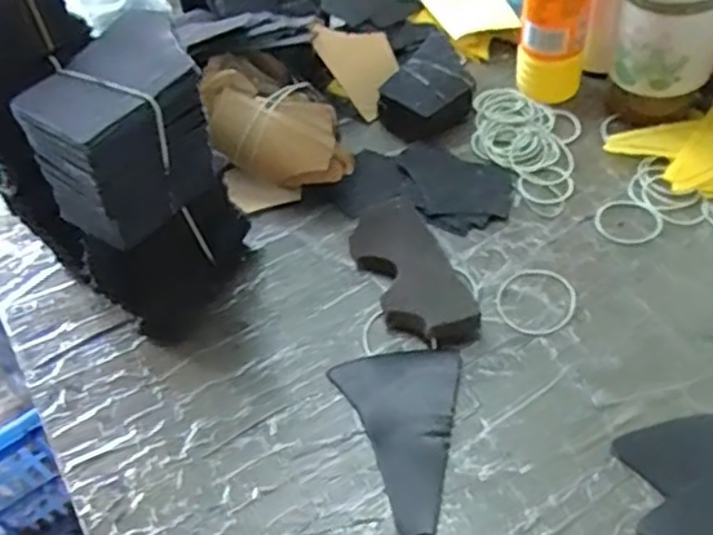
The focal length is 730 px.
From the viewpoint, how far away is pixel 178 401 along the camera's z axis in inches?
19.01

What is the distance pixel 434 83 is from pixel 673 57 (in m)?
0.185

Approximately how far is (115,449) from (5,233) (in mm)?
231

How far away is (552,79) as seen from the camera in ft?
2.035

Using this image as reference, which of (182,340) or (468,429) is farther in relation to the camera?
(182,340)

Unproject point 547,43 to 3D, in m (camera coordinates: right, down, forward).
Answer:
(0.155, -0.182, 0.593)

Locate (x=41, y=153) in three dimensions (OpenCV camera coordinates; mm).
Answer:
(-177, -64, 410)

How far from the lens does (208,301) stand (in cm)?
52.9

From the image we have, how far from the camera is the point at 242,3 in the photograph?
2.036 feet

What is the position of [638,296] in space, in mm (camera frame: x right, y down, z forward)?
(195, 20, 503)

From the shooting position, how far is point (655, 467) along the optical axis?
1.375ft

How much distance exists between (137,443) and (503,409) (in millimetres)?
232

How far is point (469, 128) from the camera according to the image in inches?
24.39

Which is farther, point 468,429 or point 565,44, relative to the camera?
point 565,44

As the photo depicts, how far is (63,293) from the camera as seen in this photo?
54.7 cm

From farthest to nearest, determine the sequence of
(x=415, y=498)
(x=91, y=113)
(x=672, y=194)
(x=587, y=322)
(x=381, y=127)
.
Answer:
(x=381, y=127)
(x=672, y=194)
(x=587, y=322)
(x=415, y=498)
(x=91, y=113)

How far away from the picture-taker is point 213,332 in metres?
0.515

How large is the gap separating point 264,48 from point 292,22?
0.032 m

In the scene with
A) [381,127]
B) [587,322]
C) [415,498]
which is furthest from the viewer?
[381,127]

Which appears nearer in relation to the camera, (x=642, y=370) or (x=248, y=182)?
(x=642, y=370)

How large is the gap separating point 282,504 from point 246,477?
2.9cm

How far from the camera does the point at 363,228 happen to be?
55.5 centimetres

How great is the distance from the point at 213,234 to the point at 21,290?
0.164 m
